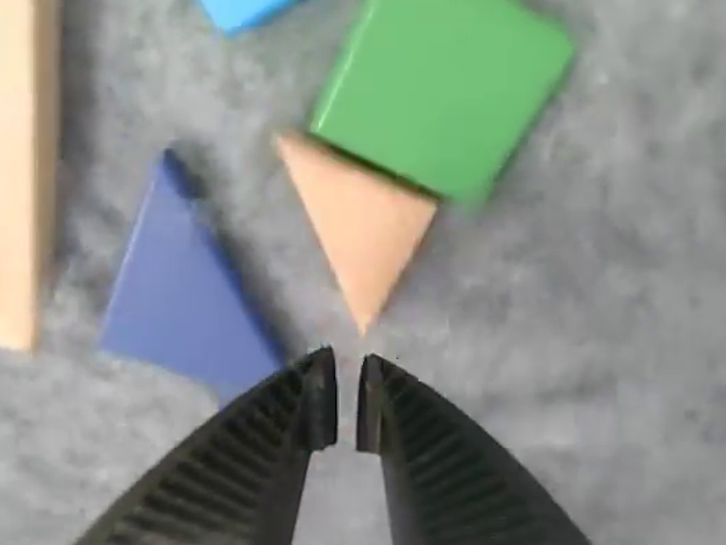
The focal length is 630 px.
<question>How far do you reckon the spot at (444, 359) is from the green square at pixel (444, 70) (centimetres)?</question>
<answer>6.8 centimetres.</answer>
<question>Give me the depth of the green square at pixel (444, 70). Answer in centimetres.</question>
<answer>10.8 centimetres.</answer>
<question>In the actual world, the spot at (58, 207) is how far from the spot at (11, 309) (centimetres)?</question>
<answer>2.4 centimetres.</answer>
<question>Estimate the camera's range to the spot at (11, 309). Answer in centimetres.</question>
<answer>13.3 centimetres.</answer>
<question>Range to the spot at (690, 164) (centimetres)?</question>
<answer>12.1 centimetres.</answer>
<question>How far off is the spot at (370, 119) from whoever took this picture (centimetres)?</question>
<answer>11.2 centimetres.</answer>
